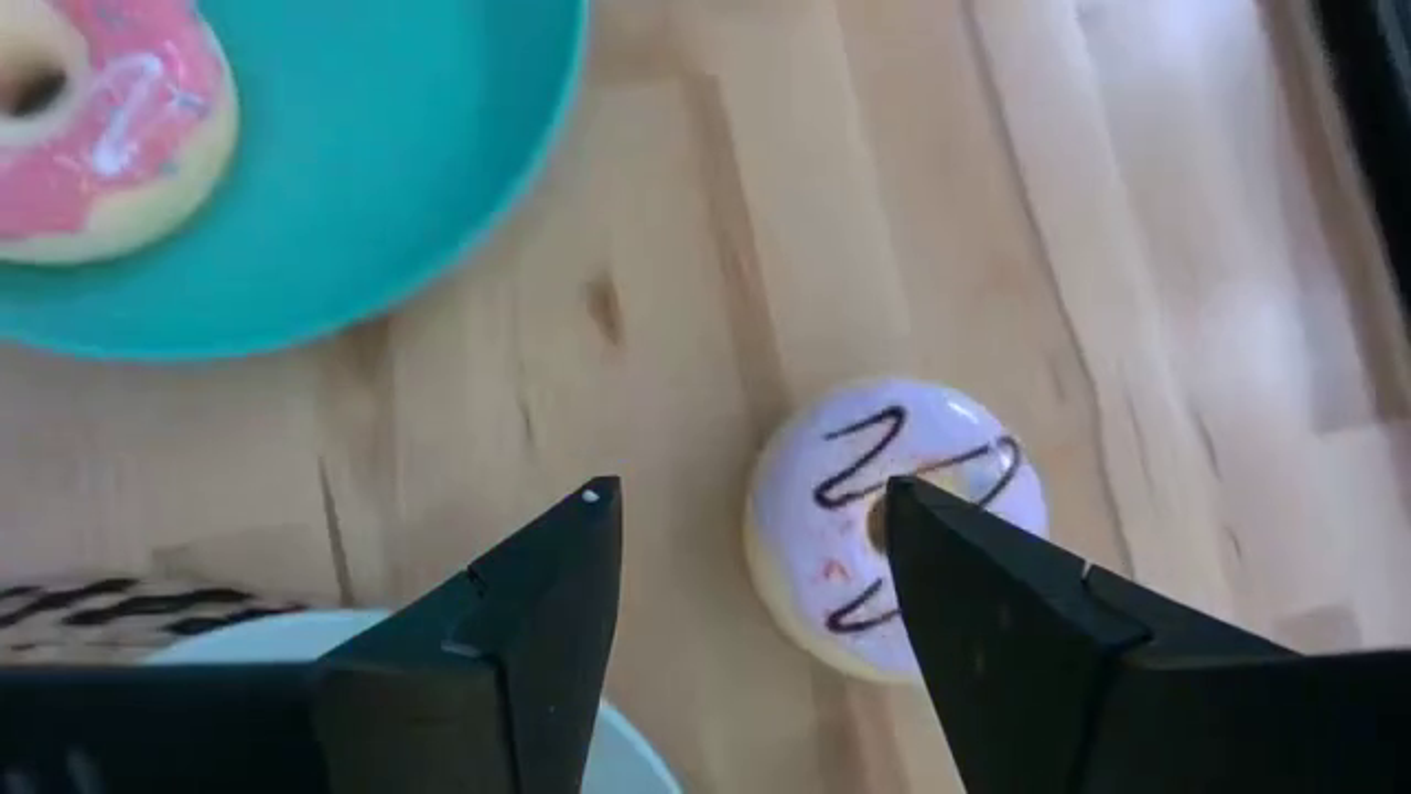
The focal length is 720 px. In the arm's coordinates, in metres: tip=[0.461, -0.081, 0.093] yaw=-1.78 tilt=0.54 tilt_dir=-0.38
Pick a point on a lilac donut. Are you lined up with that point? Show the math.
Lilac donut: at (816, 519)
Going straight down, the gripper lands at: (704, 514)
Gap right in the image ≈ 0.027 m
Gap up in the image ≈ -0.001 m
Image right, in the arm's axes = (cos(yaw), sin(yaw)) = (cos(-1.78), sin(-1.78)) = (-0.208, -0.978)
Image up, in the arm's axes = (-sin(yaw), cos(yaw)) = (0.978, -0.208)
Move = gap right · image right + gap up · image up = 0.027 · (-0.208, -0.978) + (-0.001) · (0.978, -0.208) = (-0.007, -0.026) m
Goal = tip + move = (0.461, -0.081) + (-0.007, -0.026) = (0.454, -0.107) m
Length of the move = √((-0.007)² + (-0.026)²) = 0.027 m
Lined up (within 0.02 m)? 0.027 ≥ 0.02, so no
